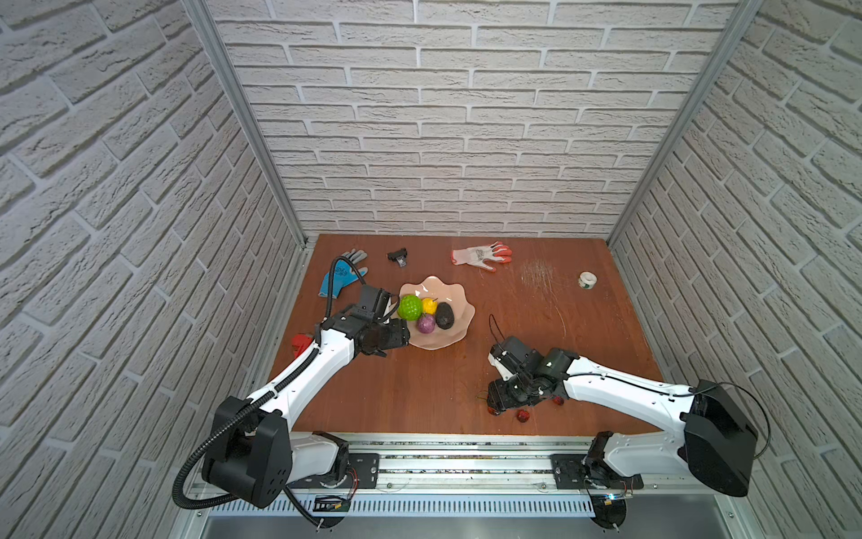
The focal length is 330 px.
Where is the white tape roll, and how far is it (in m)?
(587, 280), 1.102 m
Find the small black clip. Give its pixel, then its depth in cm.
(400, 257), 116.5 cm
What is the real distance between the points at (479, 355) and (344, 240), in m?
0.673
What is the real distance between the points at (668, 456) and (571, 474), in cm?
30.2
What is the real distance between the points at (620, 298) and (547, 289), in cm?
24.0
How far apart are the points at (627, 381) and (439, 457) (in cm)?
49.0
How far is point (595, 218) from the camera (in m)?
1.222
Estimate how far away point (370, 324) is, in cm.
63.3
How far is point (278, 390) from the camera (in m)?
0.453
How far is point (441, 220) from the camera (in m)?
1.219
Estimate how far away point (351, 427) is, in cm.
82.0
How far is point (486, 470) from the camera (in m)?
0.770
